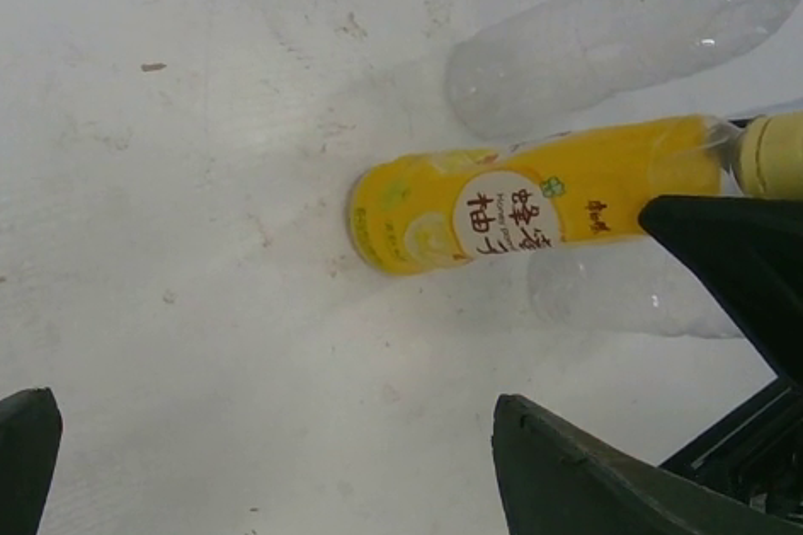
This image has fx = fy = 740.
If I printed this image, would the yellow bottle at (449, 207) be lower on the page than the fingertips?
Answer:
No.
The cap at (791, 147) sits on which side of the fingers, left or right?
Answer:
The cap at (791, 147) is positioned to the gripper's right.
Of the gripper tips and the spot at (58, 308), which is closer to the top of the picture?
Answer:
The spot at (58, 308) is nearer the top of the picture than the gripper tips.
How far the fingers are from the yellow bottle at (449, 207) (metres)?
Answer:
From the end effector fingertips to the yellow bottle at (449, 207) it is 0.22 m.
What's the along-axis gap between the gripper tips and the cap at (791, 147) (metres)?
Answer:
Along the gripper's pointing direction, the cap at (791, 147) lies ahead of the fingertips by 0.11 m.
